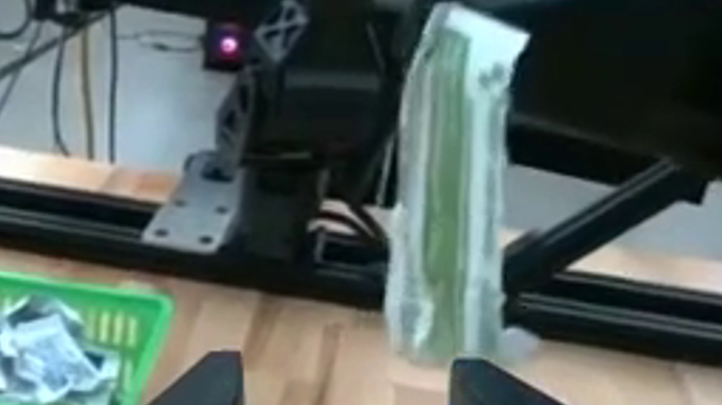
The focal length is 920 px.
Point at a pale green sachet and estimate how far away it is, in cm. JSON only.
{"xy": [451, 182], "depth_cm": 10.5}
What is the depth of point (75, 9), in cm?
101.8
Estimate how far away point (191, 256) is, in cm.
59.3
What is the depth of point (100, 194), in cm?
66.7
